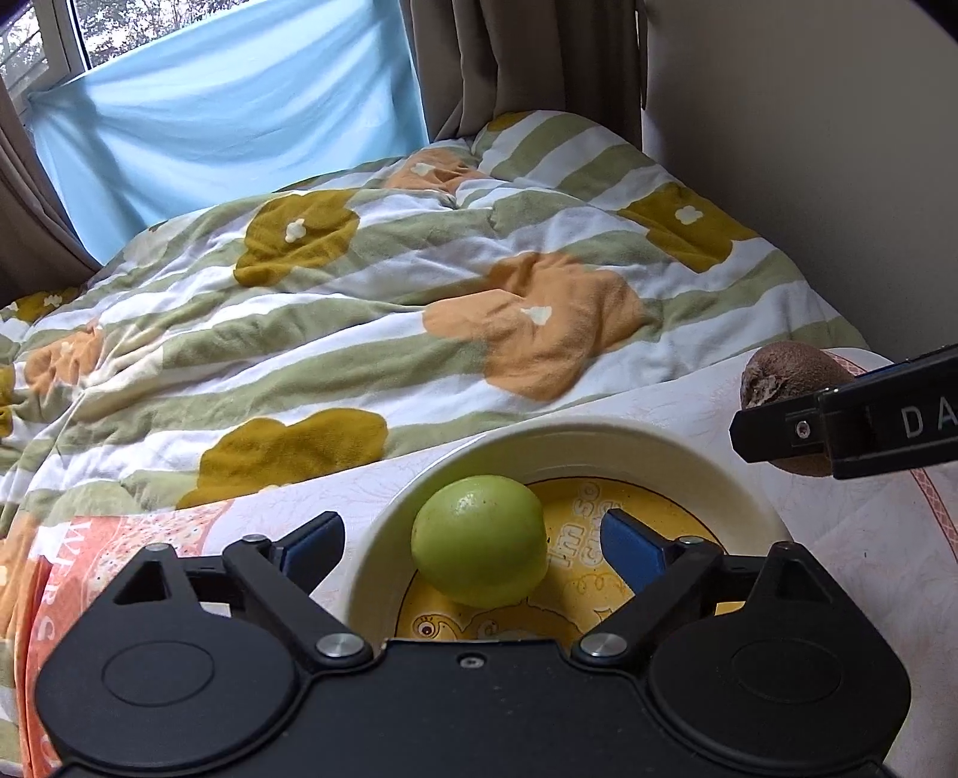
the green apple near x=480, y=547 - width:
5.1 centimeters
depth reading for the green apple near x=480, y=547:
15.7 centimeters
